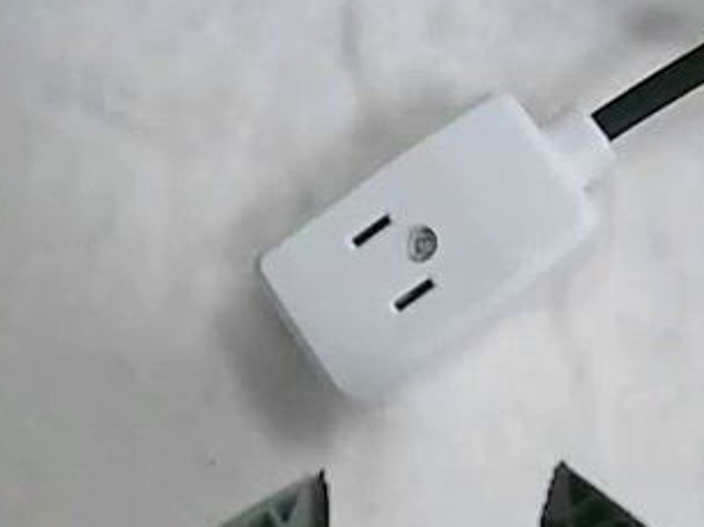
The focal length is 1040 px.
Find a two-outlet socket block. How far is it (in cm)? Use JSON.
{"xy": [442, 238], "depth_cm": 14.0}
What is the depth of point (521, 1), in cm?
15.8
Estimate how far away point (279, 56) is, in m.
0.162
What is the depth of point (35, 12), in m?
0.167
